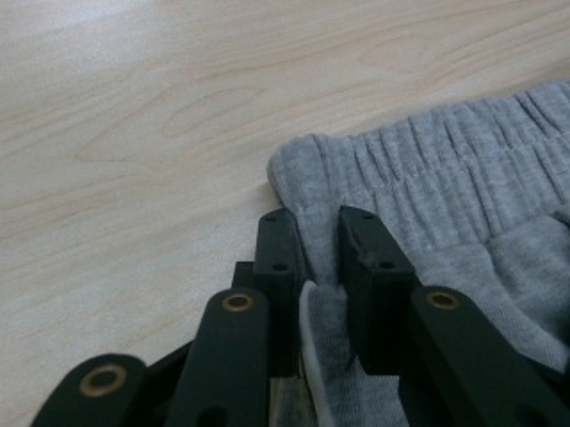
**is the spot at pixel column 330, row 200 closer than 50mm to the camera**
nope

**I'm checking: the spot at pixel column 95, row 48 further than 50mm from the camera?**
yep

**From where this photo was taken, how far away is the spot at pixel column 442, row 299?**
70mm

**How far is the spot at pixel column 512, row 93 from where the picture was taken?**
146mm

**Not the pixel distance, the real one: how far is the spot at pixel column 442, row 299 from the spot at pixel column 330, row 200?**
41mm

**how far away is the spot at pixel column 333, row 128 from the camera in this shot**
132mm

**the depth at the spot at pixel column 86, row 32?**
132mm

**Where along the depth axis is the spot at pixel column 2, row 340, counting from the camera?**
100mm

